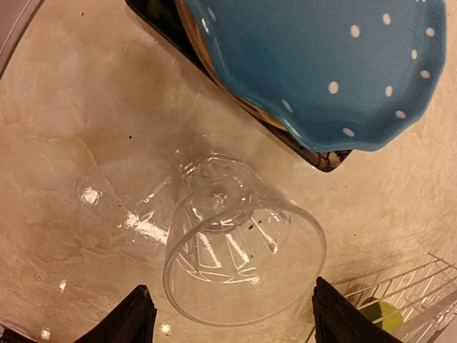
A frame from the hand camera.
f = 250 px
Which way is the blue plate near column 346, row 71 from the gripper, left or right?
My answer: right.

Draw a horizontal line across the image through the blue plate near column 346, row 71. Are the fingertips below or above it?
In the image, the fingertips are below the blue plate near column 346, row 71.

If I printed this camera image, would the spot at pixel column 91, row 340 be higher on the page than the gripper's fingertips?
No.

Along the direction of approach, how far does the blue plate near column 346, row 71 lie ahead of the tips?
Approx. 72 mm.

